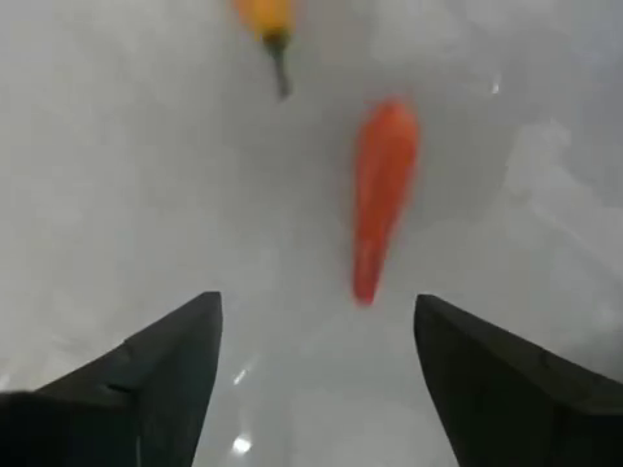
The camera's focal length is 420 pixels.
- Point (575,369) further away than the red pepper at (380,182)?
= no
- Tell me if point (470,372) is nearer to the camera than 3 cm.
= no
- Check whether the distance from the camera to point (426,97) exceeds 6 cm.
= yes
